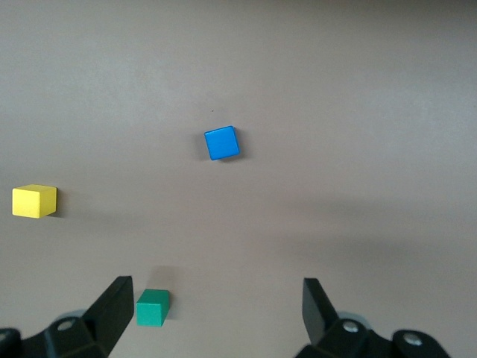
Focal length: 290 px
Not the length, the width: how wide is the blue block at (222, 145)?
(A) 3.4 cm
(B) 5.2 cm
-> B
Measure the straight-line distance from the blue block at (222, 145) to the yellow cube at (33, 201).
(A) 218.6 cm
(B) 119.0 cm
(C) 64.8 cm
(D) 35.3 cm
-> D
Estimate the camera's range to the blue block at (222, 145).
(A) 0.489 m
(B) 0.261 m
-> A
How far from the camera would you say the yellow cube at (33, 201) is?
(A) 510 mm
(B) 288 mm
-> A
